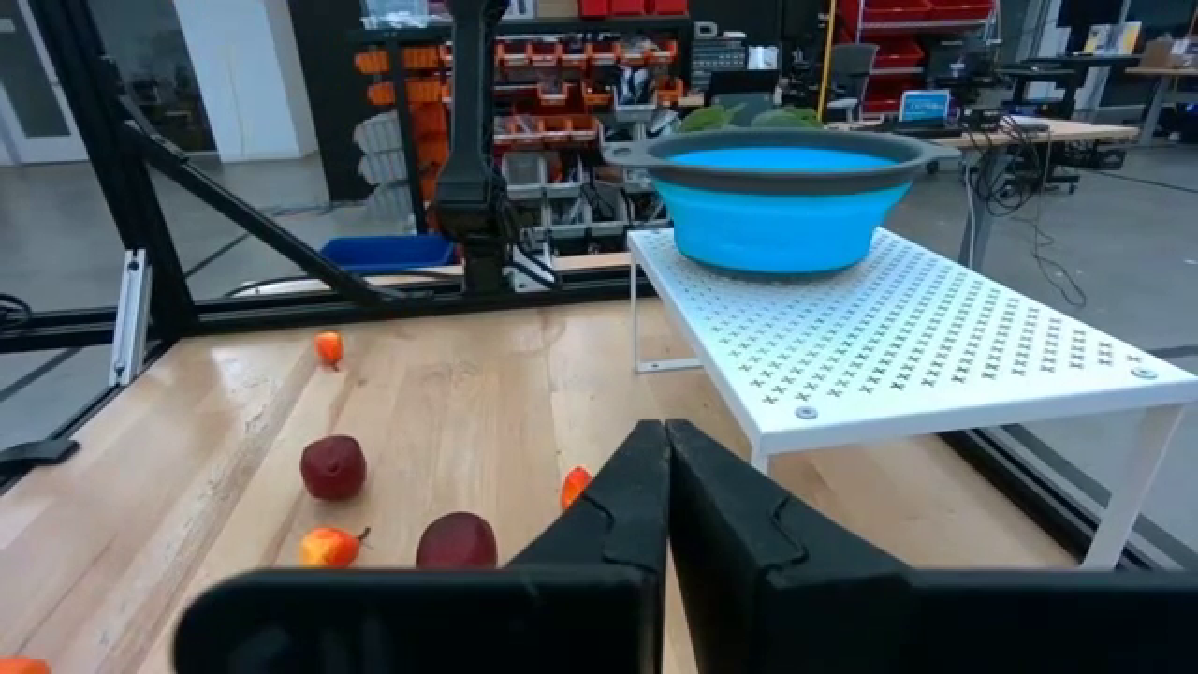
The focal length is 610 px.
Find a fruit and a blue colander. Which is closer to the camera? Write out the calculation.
Fruit: pixel (334, 459), depth ≈ 42.5 cm
Blue colander: pixel (779, 195), depth ≈ 36.1 cm
Depths: 36.1 < 42.5
Closer: blue colander
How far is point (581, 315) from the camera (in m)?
0.727
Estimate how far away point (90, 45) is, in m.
0.575
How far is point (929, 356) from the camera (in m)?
0.315
